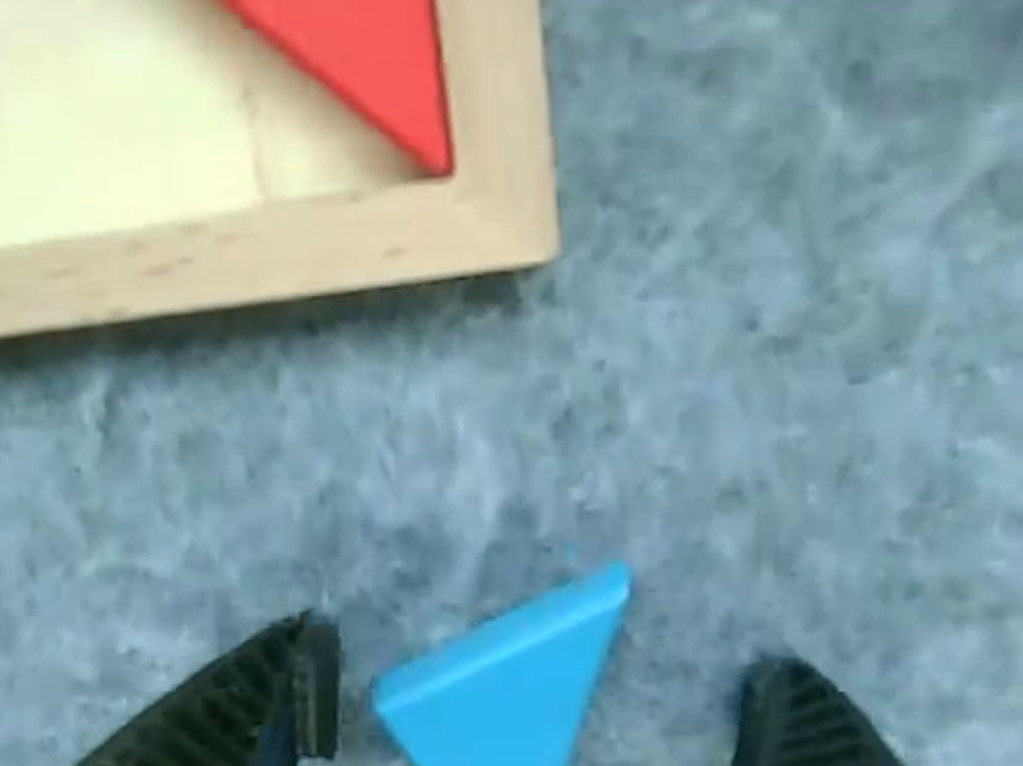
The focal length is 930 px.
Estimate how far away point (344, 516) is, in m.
0.112
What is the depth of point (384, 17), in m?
0.087
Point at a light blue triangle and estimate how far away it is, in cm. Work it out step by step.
Pixel: (510, 711)
Edge pixels: (391, 670), (574, 734)
Apparent span = sqrt((574 - 391)^2 + (734 - 670)^2) = 194 px
Physical span ≈ 2.3 cm
Depth = focal length * physical span / apparent span = 930 * 2.3 / 194 = 11.0 cm
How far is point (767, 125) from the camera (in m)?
0.094
